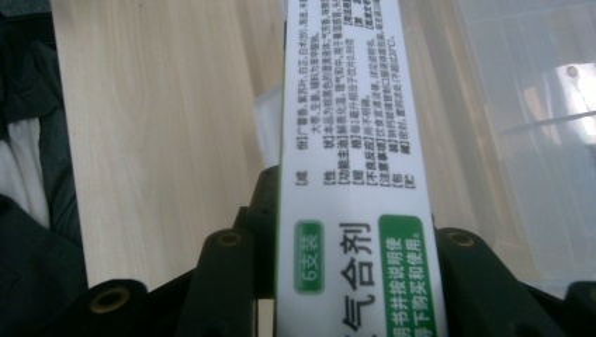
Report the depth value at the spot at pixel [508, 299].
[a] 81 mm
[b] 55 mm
b
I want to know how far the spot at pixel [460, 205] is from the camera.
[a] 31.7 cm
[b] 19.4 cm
a
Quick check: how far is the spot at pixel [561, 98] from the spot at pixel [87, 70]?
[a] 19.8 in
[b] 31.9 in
a
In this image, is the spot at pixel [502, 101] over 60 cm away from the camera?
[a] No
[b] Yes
a
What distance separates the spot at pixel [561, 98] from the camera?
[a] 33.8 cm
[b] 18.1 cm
a
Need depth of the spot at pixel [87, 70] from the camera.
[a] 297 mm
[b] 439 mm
a
